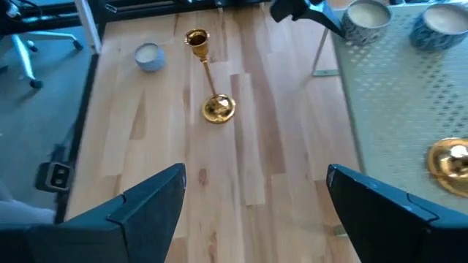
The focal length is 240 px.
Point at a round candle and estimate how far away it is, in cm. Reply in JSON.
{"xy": [368, 14], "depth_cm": 32.2}
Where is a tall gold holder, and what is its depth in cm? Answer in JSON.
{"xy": [218, 109], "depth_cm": 47.9}
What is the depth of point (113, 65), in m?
0.566
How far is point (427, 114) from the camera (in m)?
0.289
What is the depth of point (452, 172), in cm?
25.0
